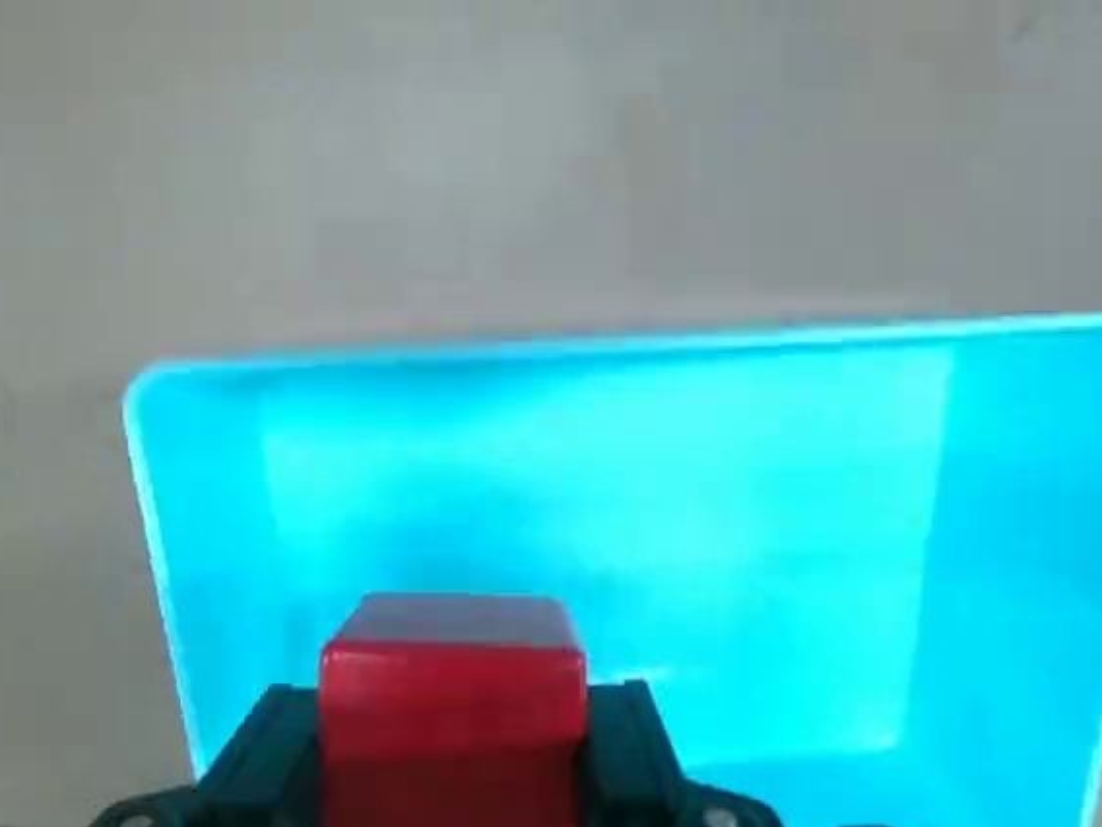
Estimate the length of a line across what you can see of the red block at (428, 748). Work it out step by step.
Real size ~ 4.0 cm
Edges: (322, 747), (572, 750)
Size in the image = sqrt((572 - 322)**2 + (750 - 747)**2) = 250 px
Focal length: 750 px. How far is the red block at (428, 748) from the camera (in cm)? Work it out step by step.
Distance = focal length * real size / size in the image = 750 * 4.0 / 250 = 12.0 cm
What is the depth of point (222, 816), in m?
0.101
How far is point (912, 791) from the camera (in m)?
0.361
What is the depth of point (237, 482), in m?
0.282
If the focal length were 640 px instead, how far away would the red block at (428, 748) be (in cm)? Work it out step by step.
Distance = focal length * real size / size in the image = 640 * 4.0 / 250 = 10.2 cm
